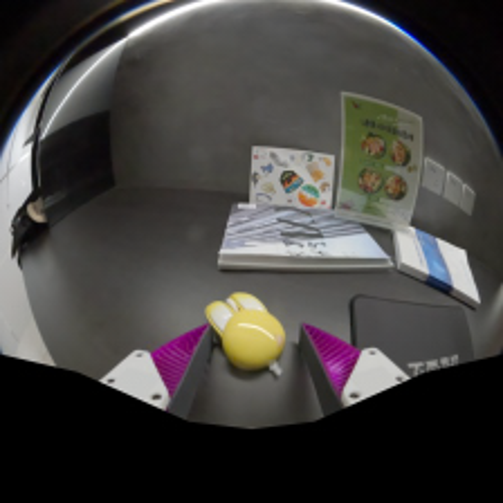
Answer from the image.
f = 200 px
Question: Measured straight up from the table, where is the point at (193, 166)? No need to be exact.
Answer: 0.08m.

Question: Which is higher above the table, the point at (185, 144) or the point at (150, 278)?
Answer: The point at (185, 144).

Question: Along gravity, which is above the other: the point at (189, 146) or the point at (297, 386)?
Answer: The point at (189, 146).

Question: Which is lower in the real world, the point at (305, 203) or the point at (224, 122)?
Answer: The point at (305, 203).

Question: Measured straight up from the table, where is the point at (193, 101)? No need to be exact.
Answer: 0.31m.

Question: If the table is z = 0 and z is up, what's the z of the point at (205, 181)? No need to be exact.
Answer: 0.03m.

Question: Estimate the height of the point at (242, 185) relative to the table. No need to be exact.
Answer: 0.03m.

